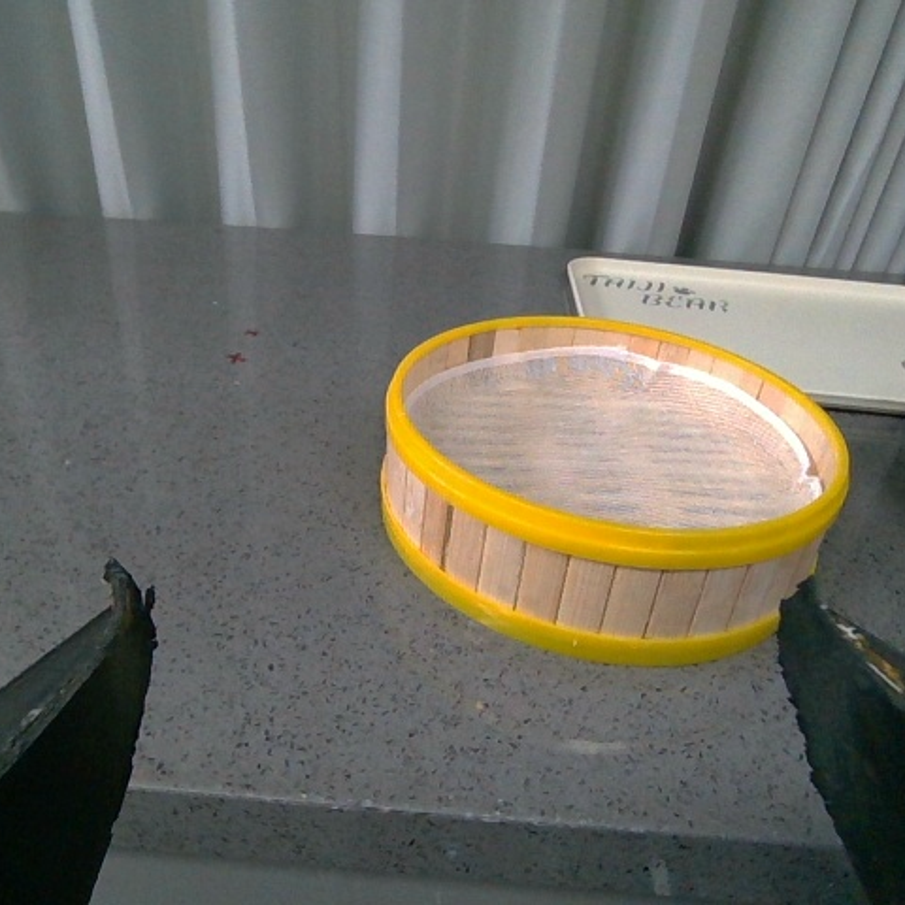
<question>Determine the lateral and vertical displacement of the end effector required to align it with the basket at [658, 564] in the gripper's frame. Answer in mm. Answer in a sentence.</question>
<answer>The gripper should go 92 mm right and 104 mm down.</answer>
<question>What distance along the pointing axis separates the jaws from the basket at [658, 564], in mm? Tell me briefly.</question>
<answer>About 147 mm, forward only.</answer>
